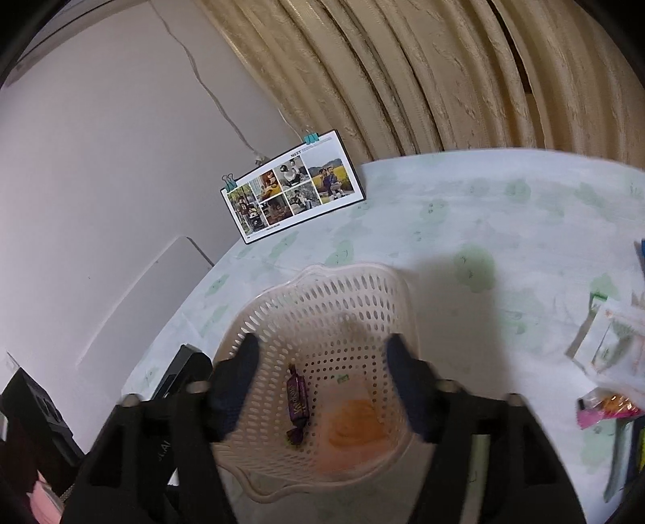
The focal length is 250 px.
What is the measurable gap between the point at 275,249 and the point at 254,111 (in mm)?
902

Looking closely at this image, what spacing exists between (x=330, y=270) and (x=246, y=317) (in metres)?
0.094

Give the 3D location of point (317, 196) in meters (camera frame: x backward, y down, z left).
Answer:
(-0.454, -0.147, 0.007)

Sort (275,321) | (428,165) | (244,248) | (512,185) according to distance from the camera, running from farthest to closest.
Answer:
(244,248), (428,165), (512,185), (275,321)

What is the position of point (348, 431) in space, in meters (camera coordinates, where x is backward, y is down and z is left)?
(-0.161, 0.120, -0.021)

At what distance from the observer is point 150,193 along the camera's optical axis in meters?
0.751

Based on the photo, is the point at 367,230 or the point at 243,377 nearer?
the point at 243,377

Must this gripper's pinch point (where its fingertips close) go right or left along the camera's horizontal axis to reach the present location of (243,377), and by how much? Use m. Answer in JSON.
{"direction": "left", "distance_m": 0.032}

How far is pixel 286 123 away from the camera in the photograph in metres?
1.050

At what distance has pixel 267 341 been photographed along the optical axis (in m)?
0.236

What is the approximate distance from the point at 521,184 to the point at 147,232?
1.084 meters

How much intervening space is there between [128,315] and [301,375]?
2.980 ft

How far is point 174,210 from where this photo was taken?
2.716 ft

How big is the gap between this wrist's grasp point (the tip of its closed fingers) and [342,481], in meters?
0.076

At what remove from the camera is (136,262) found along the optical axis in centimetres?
75.2

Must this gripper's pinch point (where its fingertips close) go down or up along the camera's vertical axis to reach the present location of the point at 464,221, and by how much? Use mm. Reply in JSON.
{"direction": "up", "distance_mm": 103}

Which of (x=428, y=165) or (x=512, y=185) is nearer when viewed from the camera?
(x=512, y=185)

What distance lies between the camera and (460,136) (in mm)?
649

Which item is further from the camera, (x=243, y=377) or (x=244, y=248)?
(x=244, y=248)

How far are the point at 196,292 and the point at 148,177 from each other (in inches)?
23.83

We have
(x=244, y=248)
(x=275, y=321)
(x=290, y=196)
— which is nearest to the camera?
(x=275, y=321)

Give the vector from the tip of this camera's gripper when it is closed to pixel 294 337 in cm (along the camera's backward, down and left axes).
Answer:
(-11.2, 2.7, 2.8)

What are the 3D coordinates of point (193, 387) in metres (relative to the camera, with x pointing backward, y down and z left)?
(-0.075, 0.042, 0.047)

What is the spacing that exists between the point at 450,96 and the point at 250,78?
0.893 meters

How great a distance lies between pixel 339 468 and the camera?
0.139 metres

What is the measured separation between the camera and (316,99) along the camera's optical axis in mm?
878

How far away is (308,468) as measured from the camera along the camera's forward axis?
5.66 inches
